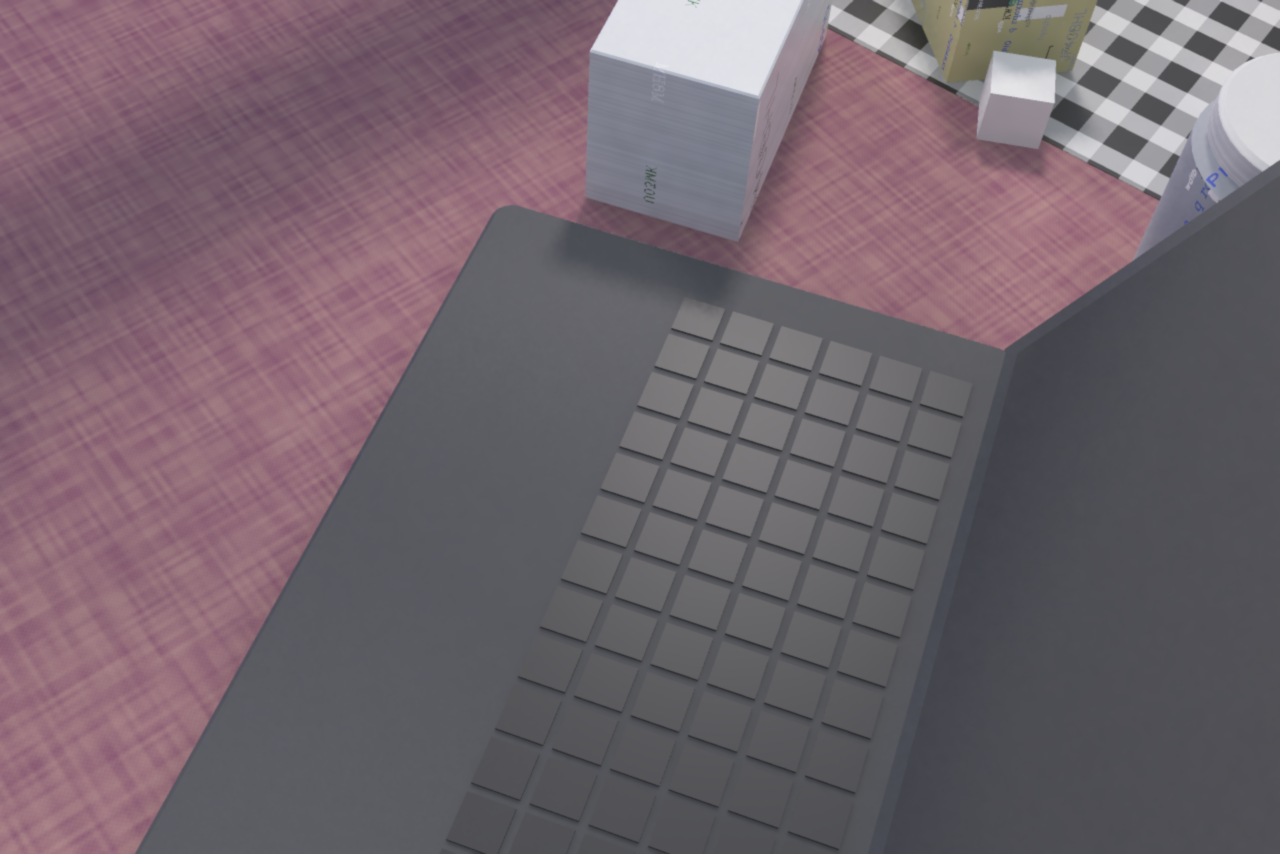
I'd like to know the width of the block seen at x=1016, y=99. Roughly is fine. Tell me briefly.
Maybe 29 mm.

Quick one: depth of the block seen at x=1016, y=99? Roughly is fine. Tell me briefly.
649 mm from the camera.

